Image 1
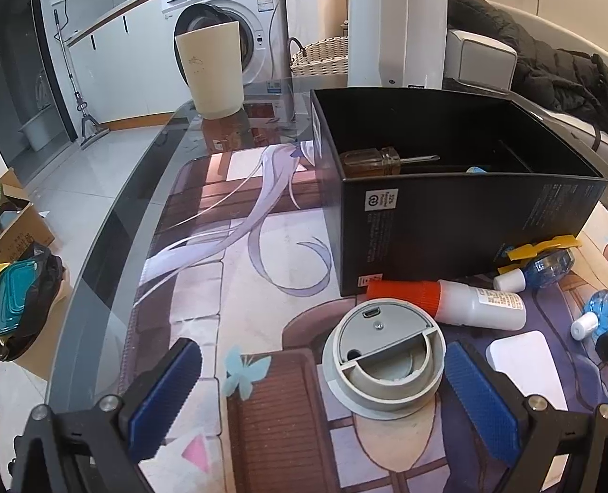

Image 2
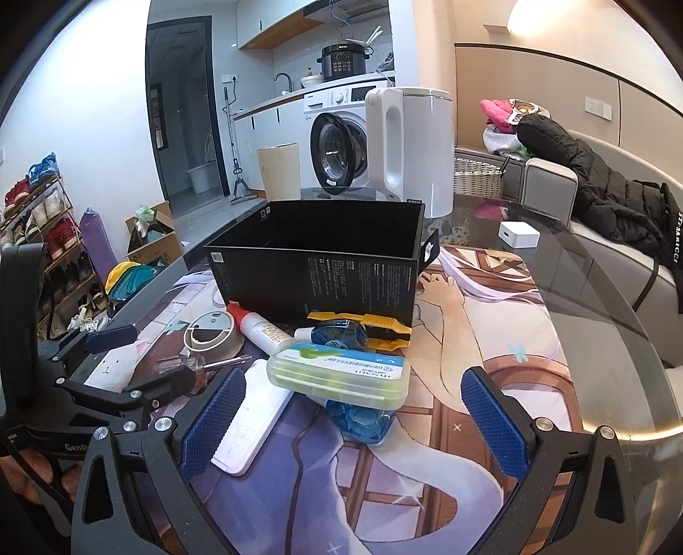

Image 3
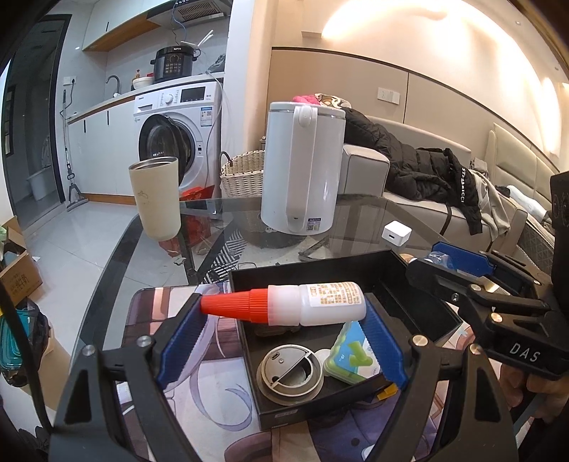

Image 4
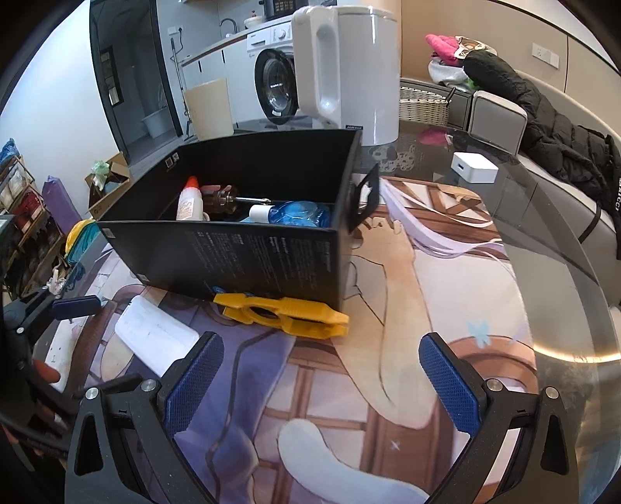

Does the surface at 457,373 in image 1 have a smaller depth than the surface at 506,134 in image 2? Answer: Yes
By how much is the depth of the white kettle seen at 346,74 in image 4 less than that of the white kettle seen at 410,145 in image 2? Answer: 11.2cm
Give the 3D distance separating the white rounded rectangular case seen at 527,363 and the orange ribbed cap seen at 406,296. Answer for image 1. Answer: About 7.5cm
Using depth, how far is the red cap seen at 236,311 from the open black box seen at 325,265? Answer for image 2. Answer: About 9.7cm
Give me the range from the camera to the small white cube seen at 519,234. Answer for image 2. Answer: About 30.8cm
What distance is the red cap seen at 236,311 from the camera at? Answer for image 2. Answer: About 21.1cm
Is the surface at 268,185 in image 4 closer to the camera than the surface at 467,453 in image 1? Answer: No
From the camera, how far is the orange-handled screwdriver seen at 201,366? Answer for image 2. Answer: About 16.8cm
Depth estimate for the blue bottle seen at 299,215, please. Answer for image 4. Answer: About 15.4cm
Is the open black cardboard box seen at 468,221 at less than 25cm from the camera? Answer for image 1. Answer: Yes
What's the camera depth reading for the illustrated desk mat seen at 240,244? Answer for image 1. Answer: About 18.4cm
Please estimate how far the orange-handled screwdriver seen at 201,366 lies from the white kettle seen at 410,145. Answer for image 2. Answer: About 38.6cm
